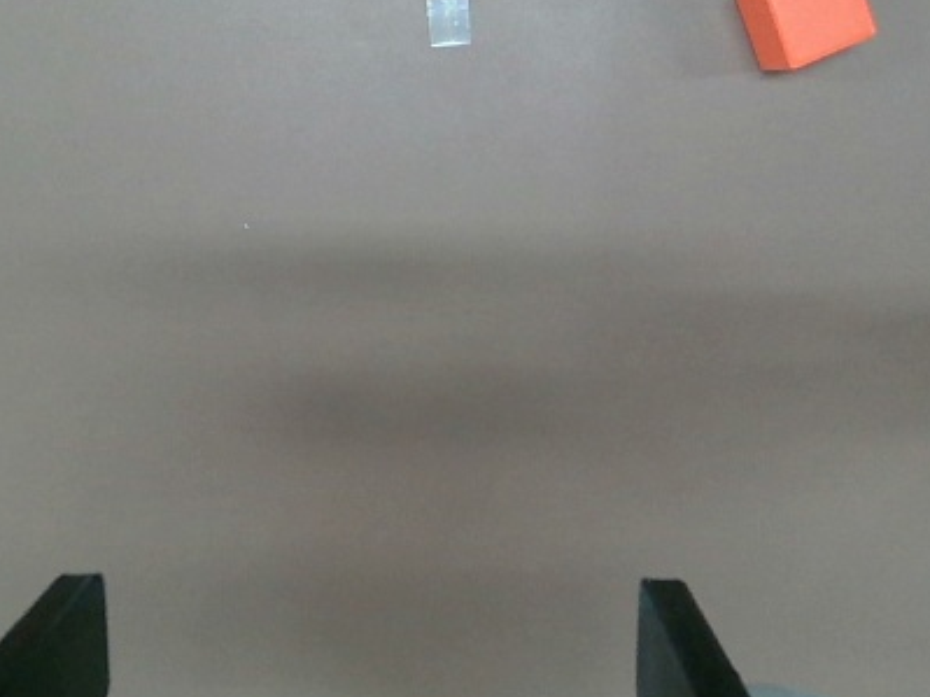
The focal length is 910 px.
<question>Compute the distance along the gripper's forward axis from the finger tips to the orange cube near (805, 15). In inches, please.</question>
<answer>13</answer>
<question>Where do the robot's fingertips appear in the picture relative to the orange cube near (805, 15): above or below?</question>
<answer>below</answer>
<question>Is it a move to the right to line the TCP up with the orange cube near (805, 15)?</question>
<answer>yes</answer>
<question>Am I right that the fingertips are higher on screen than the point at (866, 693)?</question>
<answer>yes</answer>
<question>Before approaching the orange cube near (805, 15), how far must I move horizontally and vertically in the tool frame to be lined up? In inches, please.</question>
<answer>right by 8 and up by 6</answer>
